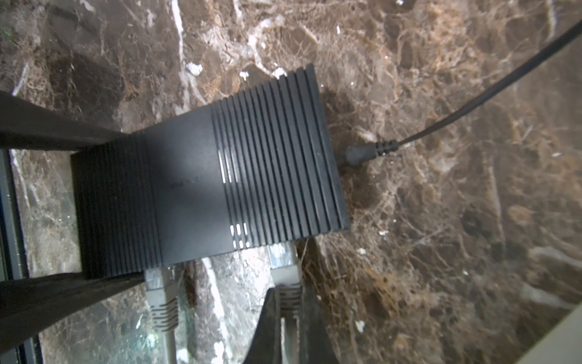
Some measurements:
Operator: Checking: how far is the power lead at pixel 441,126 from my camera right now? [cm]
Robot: 9.2 cm.
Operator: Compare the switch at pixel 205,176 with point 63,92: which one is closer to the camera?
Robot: The switch at pixel 205,176.
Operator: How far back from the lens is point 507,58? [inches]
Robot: 3.7 in.
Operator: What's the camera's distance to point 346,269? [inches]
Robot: 4.1 in.
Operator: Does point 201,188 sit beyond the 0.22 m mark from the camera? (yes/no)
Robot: No.
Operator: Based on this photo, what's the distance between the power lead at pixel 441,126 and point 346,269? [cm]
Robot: 7.7 cm.
